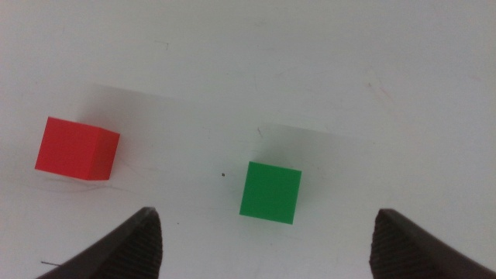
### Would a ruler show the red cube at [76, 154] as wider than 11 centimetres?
No.

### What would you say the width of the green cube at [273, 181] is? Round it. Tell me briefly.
About 5 centimetres across.

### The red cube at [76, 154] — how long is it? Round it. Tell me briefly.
About 7 centimetres, I think.

